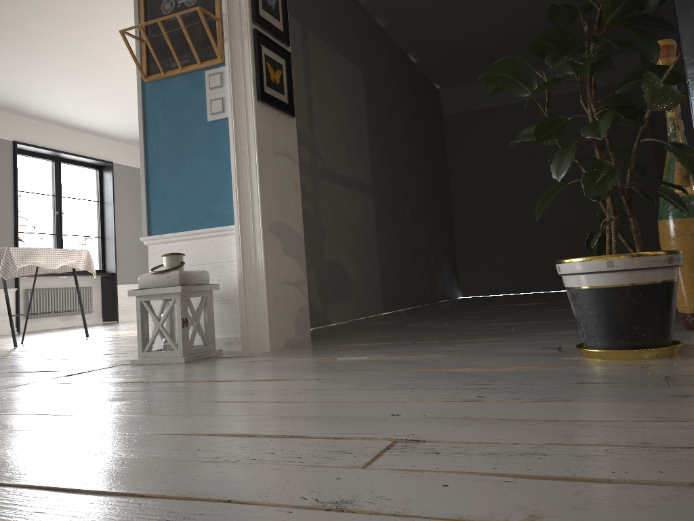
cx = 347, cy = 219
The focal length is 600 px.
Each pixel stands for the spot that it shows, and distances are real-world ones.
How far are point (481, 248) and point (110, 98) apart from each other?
5.42m

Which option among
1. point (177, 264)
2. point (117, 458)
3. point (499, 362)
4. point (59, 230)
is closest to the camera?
point (117, 458)

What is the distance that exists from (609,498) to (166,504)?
548mm

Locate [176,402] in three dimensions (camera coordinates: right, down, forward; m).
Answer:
(-0.44, 0.47, 1.56)

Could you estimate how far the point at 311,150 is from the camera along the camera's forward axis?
4409 millimetres

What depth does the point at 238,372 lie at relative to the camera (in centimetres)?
209

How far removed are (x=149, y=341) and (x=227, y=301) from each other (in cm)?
40

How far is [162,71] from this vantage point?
3.07 metres

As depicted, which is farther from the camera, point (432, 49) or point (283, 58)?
point (432, 49)

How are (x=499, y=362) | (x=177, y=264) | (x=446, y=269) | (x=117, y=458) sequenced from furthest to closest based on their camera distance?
(x=446, y=269)
(x=177, y=264)
(x=499, y=362)
(x=117, y=458)

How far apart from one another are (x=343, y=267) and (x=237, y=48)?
2.24 m

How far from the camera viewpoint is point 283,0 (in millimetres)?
3231

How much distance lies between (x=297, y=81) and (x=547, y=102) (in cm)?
260

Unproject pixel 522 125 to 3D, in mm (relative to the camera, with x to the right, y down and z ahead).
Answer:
(2422, -1298, 8258)

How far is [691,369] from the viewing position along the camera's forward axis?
1.47 metres

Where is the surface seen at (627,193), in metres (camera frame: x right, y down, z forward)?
(0.86, -0.08, 1.83)

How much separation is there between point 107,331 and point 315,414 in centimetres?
571

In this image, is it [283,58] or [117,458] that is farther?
[283,58]

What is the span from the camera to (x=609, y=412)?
42.8 inches

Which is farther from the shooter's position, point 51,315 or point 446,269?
point 51,315

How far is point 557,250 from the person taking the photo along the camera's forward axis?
7.96m

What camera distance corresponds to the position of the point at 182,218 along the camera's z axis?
299 cm

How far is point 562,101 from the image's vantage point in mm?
8074
